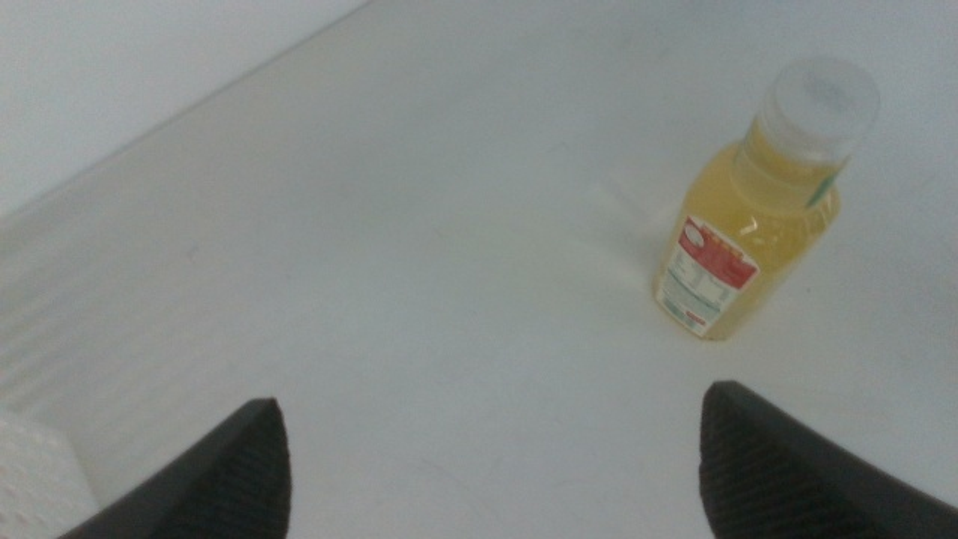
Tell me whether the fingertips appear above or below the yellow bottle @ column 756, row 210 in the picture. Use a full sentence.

The fingertips appear below the yellow bottle @ column 756, row 210 in the picture.

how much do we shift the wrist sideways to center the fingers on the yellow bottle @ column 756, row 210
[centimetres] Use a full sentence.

Measured sideways from the fingers, the position of the yellow bottle @ column 756, row 210 is 11.6 cm to the right.

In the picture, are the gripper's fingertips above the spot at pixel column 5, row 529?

Yes.

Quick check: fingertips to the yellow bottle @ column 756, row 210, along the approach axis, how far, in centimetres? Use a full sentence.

Along where the gripper points, the separation between its tips and the yellow bottle @ column 756, row 210 is 18.3 cm.

